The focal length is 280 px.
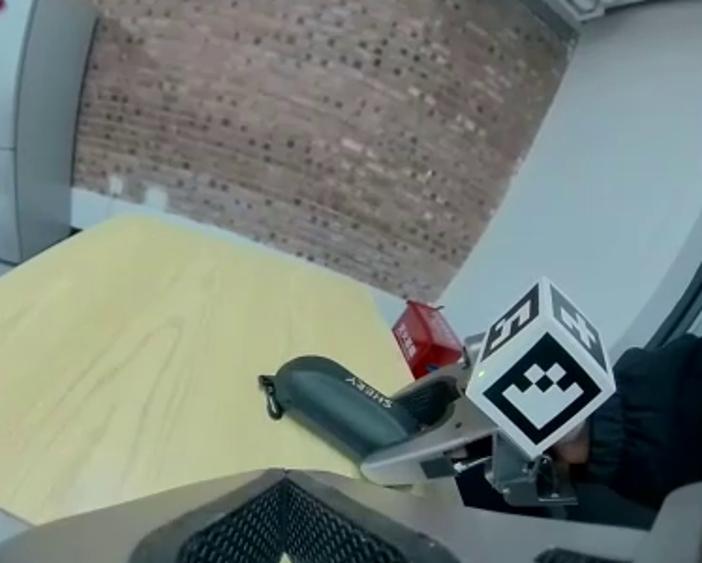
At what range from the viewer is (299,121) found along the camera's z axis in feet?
4.737

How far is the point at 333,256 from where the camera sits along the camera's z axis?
1.809 metres

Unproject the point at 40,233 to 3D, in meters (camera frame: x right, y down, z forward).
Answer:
(-1.706, -0.371, 1.025)

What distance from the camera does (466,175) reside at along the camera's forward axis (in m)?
1.696

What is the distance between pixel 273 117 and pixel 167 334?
1.498 m

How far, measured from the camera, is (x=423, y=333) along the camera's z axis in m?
1.231

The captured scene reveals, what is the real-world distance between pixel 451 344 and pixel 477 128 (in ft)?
4.077

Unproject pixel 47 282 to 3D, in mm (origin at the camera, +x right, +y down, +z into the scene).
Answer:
(-365, -17, 227)

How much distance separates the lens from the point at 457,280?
1.951m

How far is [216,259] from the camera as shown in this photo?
18.44 inches

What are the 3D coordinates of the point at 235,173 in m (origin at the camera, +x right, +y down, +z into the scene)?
(-0.623, -0.633, 1.499)

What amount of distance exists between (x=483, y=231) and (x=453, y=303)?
0.501 meters

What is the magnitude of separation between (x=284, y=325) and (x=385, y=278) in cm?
157.9

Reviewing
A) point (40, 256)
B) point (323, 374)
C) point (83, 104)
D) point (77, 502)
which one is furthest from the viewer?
point (83, 104)

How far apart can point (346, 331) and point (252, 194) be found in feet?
4.527

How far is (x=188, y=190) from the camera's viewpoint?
1.483m

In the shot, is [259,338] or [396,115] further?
[396,115]

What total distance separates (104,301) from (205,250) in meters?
0.244

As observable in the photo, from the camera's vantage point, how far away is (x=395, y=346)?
0.480m

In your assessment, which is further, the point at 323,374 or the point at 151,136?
the point at 151,136

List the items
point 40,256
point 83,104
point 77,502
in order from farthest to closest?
1. point 83,104
2. point 40,256
3. point 77,502

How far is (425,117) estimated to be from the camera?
1526mm

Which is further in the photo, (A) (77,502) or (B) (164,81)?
(B) (164,81)
